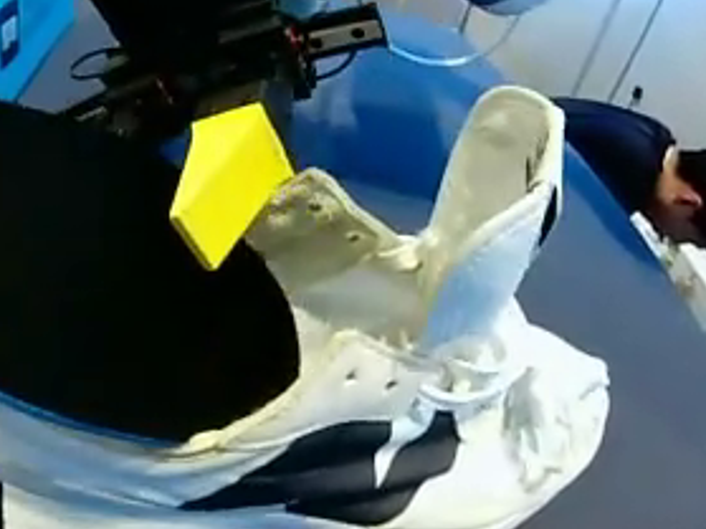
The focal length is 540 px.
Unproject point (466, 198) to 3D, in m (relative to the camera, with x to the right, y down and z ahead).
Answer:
(0.038, -0.023, 0.175)

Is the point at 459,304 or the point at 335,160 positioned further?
the point at 335,160

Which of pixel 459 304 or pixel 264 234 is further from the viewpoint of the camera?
pixel 264 234

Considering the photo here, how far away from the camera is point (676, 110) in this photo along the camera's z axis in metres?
2.184

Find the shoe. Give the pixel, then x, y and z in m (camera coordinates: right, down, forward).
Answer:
(342, 451), at (-0.002, 0.057, 0.157)

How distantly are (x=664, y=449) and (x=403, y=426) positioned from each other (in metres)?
0.261

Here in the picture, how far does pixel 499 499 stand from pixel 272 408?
114 millimetres

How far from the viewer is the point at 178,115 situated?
187 millimetres

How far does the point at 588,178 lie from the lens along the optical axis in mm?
614

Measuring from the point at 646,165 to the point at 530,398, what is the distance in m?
0.953

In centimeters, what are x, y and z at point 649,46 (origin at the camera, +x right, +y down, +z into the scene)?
(134.8, -104.3, 201.3)

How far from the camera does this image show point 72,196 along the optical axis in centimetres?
10.4

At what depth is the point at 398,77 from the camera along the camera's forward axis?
652 millimetres

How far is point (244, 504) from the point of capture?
0.158m

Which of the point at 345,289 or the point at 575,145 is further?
the point at 575,145

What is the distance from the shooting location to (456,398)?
17.0 cm

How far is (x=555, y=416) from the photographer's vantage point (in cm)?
19.7

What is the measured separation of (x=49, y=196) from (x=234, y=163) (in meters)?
0.047
